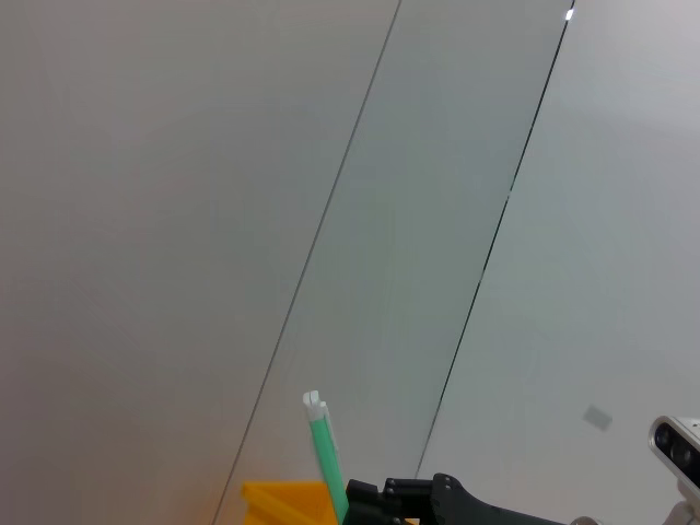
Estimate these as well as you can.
the surface at (82, 441) vs the surface at (570, 98) nearer = The surface at (82, 441).
distance camera to the surface at (405, 330) = 79.1cm.
farther from viewpoint the surface at (491, 165) vs the surface at (283, 376) = The surface at (491, 165).
distance camera to the surface at (170, 160) = 45.1cm.
measured depth of the surface at (564, 128) = 94.5cm.
